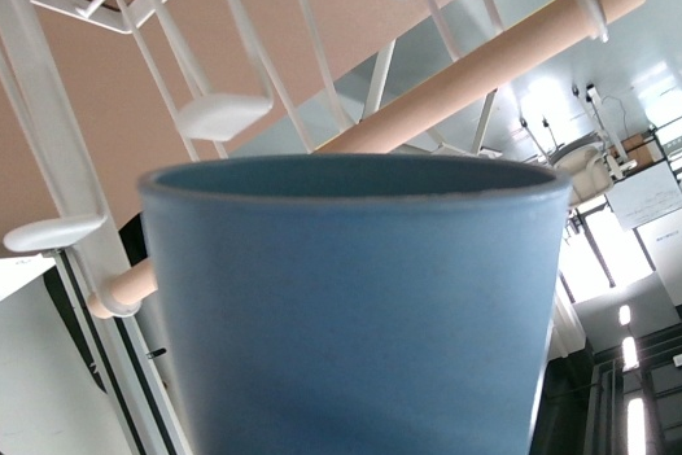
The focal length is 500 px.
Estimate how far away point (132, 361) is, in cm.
61.9
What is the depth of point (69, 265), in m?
0.611
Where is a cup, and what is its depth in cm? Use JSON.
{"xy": [357, 371], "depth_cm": 6.9}
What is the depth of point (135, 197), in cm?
55.4
